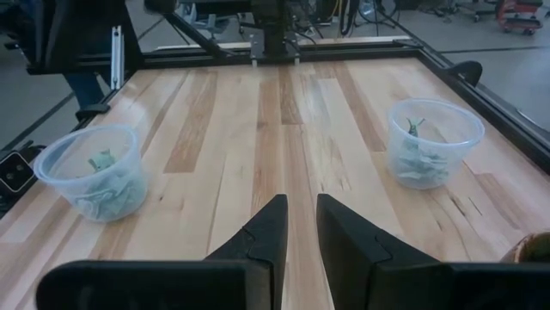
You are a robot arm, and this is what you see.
Between the surface at (33, 67) and the surface at (440, 158), the one more in the foreground is the surface at (440, 158).
When the surface at (86, 147) and the surface at (175, 17) are compared by camera distance, the farther is the surface at (175, 17).
Along the camera's viewing axis, the surface at (19, 80) is 2919 millimetres out.
In camera coordinates, the surface at (449, 129) has a depth of 391 millimetres.
From the viewpoint of this photo, the surface at (473, 192) is 366 millimetres away.
The distance separating the surface at (449, 129) and the surface at (19, 80) is roughly 3964 millimetres.
